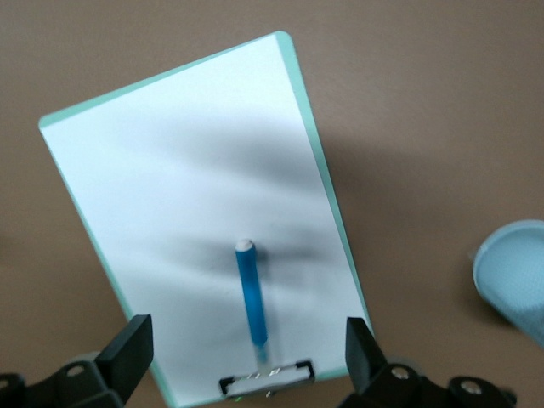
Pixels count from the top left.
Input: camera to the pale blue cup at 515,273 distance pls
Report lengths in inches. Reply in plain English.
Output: From the lens, the pale blue cup at 515,273 is about 9.3in away.
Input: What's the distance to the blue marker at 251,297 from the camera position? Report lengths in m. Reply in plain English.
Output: The blue marker at 251,297 lies at roughly 0.290m from the camera.
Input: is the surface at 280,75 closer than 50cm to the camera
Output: Yes.
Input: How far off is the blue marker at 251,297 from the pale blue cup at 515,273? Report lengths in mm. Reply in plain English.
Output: The segment joining the pale blue cup at 515,273 and the blue marker at 251,297 has a length of 205mm.
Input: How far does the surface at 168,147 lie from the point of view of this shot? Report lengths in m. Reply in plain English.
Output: From the lens, the surface at 168,147 is about 0.274m away.
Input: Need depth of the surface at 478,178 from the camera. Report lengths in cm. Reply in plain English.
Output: The range from the camera to the surface at 478,178 is 26.7cm.
